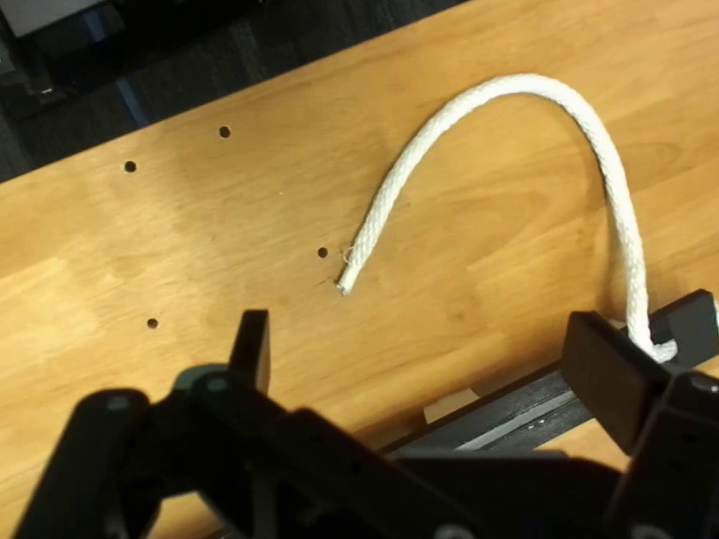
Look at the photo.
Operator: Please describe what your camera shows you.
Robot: A white braided rope curves in an arch over a wooden surface, with one end loose and the other part running to a black bar-like piece. Dark gripper parts fill the bottom of the view, and a few small holes are visible in the wood. The area past the table's edge at the top left is dark.
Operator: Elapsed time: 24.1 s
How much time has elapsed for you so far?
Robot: 24.1 seconds have elapsed.
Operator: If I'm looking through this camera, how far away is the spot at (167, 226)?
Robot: 44.5 cm
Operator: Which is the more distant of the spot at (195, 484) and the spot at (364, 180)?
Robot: The spot at (364, 180)
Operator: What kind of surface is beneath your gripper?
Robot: A light wooden tabletop
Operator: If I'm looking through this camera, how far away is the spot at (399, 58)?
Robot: 46.3 cm
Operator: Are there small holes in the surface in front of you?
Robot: Yes, several small holes.
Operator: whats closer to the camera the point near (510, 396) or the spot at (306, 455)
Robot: The spot at (306, 455)
